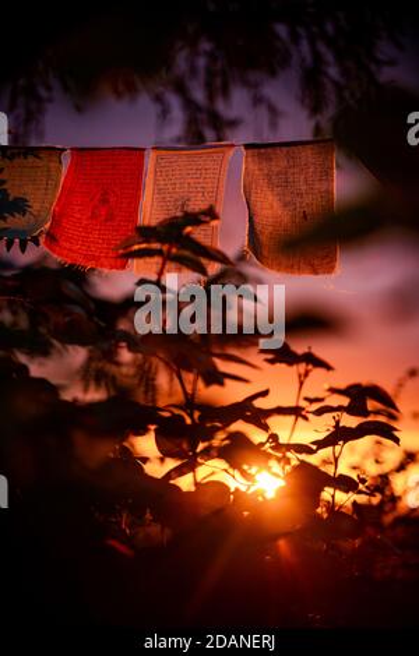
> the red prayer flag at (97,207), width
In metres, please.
about 0.15 m
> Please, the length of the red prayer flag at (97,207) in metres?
about 0.23 m
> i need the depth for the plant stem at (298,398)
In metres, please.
about 1.56 m
